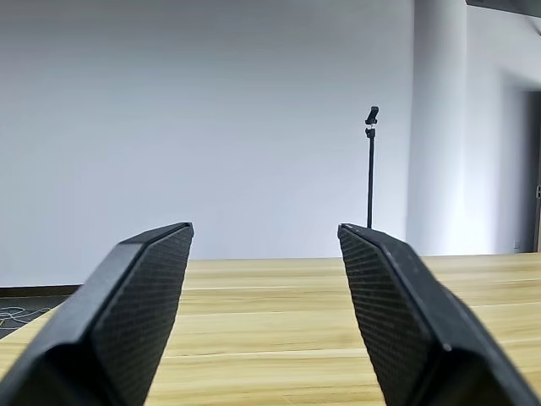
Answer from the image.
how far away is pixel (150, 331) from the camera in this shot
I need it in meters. around 0.070 meters
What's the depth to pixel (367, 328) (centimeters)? around 7.9 centimeters
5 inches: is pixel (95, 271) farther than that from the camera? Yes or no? no
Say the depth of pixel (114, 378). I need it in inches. around 2.2 inches
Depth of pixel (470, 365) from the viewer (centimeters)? around 4.8 centimeters
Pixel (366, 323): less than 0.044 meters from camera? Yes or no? no
